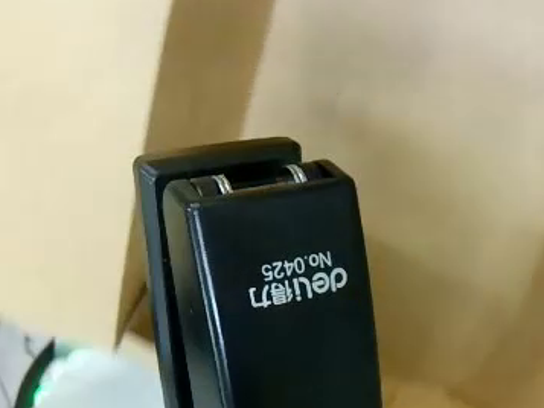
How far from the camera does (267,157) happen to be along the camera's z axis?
0.423 feet

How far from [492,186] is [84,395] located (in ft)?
1.180

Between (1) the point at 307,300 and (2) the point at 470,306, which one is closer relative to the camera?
(1) the point at 307,300

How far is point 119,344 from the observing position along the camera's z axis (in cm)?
22.7

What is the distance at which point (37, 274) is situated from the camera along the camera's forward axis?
0.737ft

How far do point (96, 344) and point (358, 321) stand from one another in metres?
0.158

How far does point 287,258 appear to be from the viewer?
10.0cm

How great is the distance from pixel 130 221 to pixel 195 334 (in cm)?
11.8

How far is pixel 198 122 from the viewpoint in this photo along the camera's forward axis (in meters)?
0.234

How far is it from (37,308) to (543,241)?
231 mm

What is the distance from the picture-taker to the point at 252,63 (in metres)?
0.261

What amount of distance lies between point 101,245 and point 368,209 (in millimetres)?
124

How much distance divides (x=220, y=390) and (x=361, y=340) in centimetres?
2.9

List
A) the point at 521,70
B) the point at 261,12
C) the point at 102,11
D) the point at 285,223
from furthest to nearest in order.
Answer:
the point at 261,12, the point at 521,70, the point at 102,11, the point at 285,223

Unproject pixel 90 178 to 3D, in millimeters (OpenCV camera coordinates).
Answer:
(-70, -11, 209)

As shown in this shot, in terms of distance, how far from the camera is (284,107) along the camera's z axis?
0.268 meters

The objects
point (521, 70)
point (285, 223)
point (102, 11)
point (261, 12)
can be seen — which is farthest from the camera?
point (261, 12)

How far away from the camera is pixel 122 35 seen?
19.2 cm

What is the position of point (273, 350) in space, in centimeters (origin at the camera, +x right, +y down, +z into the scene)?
(0.0, 2.7, 9.9)

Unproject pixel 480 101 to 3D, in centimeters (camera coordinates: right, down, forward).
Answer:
(9.2, -4.7, 23.3)

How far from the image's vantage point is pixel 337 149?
0.861 ft

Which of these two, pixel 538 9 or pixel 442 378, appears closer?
pixel 538 9

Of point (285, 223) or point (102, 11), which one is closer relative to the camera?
point (285, 223)
